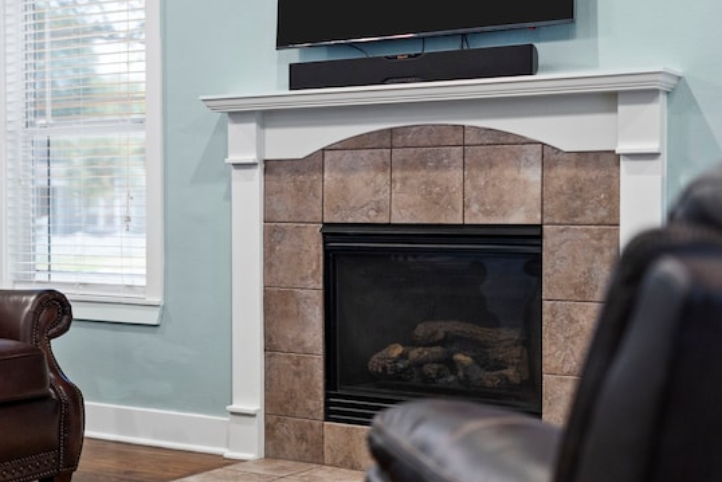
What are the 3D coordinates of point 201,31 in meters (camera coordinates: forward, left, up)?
(4.50, 0.67, 0.88)

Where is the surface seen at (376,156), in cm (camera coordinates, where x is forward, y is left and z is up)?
(403, -6, 32)

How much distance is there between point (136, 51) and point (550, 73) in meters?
1.92

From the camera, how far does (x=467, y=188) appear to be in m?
3.84

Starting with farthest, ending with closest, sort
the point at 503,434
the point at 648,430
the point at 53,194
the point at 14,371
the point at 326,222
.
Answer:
the point at 53,194, the point at 326,222, the point at 14,371, the point at 503,434, the point at 648,430

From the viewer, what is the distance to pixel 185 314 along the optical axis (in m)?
4.57

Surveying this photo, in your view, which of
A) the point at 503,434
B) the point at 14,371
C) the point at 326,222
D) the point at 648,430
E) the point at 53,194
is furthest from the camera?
the point at 53,194

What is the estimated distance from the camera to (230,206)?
14.5 feet

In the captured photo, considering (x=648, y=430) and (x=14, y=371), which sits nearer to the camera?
(x=648, y=430)

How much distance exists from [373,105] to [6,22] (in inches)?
83.6

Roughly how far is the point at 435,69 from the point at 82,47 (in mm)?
1871

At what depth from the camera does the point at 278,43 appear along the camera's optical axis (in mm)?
4225

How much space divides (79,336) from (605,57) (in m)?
2.67

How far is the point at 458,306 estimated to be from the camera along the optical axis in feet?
12.9

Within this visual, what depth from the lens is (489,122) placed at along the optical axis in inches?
148

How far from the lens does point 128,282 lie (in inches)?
187

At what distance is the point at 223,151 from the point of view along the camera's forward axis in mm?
4447

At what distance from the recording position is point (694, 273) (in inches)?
41.2

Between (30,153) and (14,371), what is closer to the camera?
(14,371)

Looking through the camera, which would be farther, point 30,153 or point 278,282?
point 30,153

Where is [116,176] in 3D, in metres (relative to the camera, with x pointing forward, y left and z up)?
(4.78, 1.09, 0.29)

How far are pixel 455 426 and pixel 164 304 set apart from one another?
3.30 m

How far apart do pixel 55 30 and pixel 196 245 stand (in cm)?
131
